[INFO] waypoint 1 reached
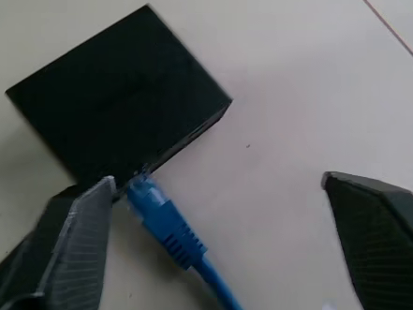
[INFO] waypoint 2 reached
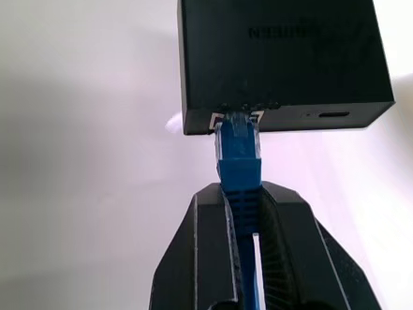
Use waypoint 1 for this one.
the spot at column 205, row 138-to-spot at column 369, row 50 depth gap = 0.037 m
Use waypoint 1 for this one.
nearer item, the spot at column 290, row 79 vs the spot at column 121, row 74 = the spot at column 121, row 74
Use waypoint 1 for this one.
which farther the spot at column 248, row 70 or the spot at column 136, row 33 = the spot at column 248, row 70
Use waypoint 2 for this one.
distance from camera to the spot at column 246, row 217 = 0.093 m
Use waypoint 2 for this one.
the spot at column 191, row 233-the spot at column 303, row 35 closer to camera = the spot at column 191, row 233
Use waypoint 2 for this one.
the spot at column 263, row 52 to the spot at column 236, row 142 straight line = 0.024 m
